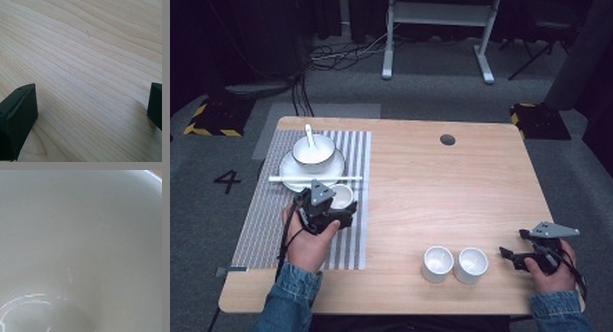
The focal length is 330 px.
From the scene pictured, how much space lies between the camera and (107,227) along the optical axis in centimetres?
10.8

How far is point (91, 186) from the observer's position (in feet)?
0.341

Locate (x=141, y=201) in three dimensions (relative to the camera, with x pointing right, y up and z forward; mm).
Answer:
(17, 14, 100)

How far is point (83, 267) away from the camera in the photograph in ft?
0.398

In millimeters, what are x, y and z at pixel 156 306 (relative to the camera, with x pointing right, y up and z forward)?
(20, -16, 97)

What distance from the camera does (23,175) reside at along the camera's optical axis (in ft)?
0.327

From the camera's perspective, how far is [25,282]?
0.414 feet

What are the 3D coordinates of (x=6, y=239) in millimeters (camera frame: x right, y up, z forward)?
(-25, 4, 110)

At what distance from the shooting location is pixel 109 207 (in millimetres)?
105

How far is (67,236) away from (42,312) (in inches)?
1.28

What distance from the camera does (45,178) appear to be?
0.102 m

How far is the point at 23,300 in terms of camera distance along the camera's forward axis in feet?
0.425

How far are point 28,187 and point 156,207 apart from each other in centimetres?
3.8

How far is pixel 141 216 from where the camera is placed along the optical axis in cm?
10.1
